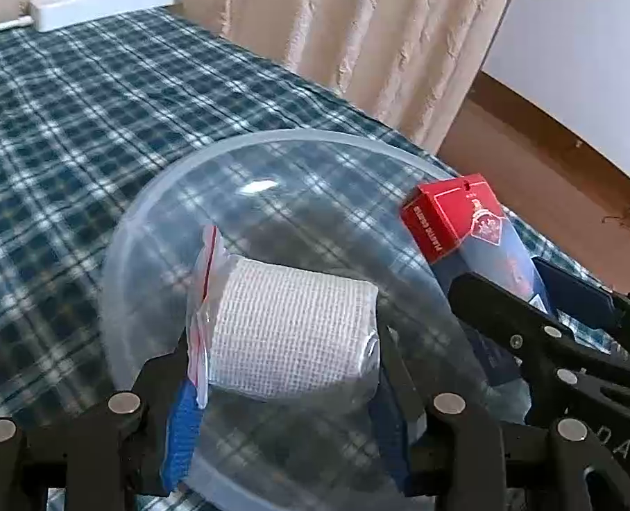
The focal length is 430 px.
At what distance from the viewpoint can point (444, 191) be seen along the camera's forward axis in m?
0.176

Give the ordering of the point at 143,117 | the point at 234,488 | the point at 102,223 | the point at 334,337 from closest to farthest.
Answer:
the point at 334,337
the point at 234,488
the point at 102,223
the point at 143,117

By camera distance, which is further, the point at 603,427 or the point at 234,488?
the point at 234,488

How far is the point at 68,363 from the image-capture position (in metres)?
0.158

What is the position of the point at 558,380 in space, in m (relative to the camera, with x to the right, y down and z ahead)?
(0.068, 0.036, 0.101)

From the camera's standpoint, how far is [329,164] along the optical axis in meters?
0.270

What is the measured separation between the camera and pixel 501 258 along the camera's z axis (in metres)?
0.176

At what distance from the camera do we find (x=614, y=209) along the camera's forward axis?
2.049 meters

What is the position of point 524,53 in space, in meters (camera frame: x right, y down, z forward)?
(1.265, -1.149, 2.087)

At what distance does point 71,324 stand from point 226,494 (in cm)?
10.6

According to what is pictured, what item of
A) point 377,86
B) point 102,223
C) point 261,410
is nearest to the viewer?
point 261,410

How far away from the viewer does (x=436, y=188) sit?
175mm

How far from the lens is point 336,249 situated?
9.57 inches

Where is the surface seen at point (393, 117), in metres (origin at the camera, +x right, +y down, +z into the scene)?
(0.254, -0.431, 1.280)

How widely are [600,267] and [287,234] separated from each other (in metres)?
1.954

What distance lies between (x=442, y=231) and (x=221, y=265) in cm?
9.8

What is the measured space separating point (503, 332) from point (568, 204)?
2178mm

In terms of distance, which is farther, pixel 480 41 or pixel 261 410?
pixel 480 41

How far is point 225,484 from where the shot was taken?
122mm

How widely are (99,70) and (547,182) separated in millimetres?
2214

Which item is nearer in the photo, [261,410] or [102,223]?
[261,410]

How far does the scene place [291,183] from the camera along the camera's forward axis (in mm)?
267

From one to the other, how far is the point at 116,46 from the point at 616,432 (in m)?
0.439
